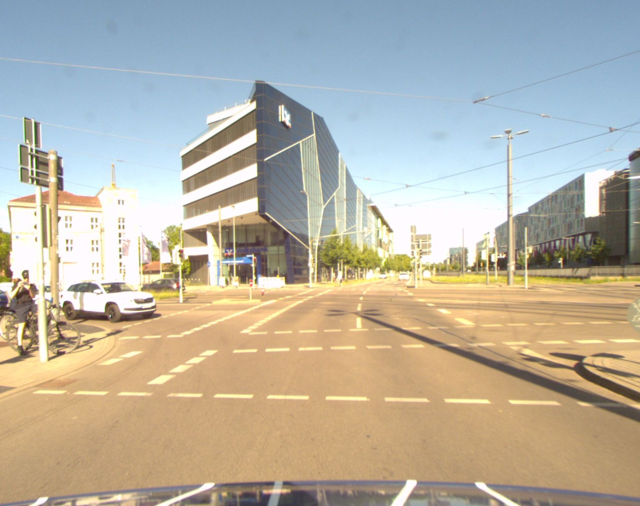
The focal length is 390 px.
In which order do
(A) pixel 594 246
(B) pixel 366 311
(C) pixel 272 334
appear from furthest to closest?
(A) pixel 594 246, (B) pixel 366 311, (C) pixel 272 334

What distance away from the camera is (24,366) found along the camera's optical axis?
727cm

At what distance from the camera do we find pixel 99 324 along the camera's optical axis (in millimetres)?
14231

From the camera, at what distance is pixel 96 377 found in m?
6.61

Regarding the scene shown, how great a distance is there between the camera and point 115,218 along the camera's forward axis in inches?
2328

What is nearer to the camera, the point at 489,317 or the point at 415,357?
the point at 415,357

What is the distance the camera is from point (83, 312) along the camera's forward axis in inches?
583

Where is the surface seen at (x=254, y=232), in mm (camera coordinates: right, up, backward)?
(-9180, 2786, -53606)

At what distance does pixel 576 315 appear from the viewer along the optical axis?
13.6m

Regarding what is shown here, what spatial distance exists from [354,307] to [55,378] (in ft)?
42.9

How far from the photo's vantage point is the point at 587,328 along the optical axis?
10.8 m

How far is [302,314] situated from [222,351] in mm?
7073

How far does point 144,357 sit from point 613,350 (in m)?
9.54

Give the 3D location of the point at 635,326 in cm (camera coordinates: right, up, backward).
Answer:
(422, -101, -575)

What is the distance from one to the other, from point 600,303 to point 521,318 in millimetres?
7648

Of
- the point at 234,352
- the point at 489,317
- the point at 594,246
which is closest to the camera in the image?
the point at 234,352

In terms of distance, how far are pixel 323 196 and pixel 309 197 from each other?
8.66 meters

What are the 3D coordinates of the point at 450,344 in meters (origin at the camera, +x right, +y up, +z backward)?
(2.86, -2.07, -9.01)

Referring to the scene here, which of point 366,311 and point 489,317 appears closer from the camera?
point 489,317

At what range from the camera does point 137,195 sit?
61.3 meters

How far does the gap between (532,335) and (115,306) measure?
1333 centimetres

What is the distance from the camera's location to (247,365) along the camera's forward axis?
7.31 meters

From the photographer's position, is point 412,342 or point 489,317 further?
point 489,317
